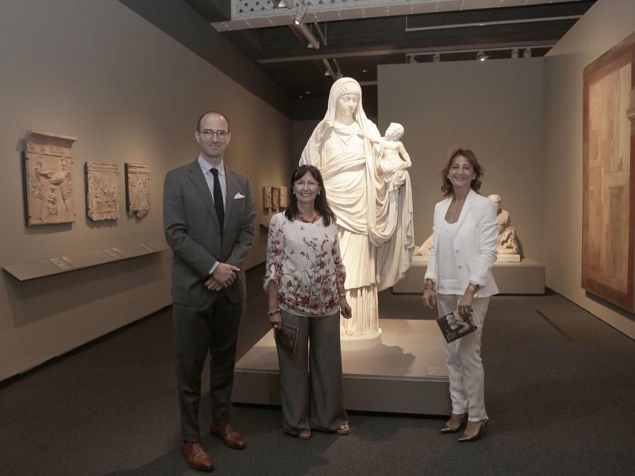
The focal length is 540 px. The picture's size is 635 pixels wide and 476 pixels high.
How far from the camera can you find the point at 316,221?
3.34 metres

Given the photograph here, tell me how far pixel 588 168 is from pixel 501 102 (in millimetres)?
3150

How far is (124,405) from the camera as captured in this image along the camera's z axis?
414 centimetres

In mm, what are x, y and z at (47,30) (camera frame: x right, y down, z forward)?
(-2700, -2078, 5341)

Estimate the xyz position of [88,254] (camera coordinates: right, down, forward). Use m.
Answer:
(-2.50, 0.18, 5.82)

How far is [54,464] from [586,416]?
3547 mm

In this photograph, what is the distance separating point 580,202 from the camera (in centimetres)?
777

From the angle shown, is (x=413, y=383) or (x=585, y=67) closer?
(x=413, y=383)

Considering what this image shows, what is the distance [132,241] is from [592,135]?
617 centimetres

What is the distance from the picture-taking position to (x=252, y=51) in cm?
1180

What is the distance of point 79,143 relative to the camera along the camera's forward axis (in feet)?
19.2

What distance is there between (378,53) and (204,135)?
9552 millimetres

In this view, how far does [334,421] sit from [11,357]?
3111 millimetres

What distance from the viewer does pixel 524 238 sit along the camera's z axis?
1005cm

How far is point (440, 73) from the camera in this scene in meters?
10.1

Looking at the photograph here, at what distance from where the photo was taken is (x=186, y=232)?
9.98 feet

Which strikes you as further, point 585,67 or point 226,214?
point 585,67

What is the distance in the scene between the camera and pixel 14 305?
485 cm

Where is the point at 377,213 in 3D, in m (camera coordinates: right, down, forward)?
(0.50, -0.20, 4.53)

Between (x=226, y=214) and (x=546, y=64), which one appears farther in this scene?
(x=546, y=64)

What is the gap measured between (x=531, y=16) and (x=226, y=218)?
9.29m

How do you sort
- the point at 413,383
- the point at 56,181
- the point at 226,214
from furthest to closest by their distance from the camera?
the point at 56,181
the point at 413,383
the point at 226,214

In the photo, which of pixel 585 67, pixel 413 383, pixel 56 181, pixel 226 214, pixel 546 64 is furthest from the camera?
pixel 546 64
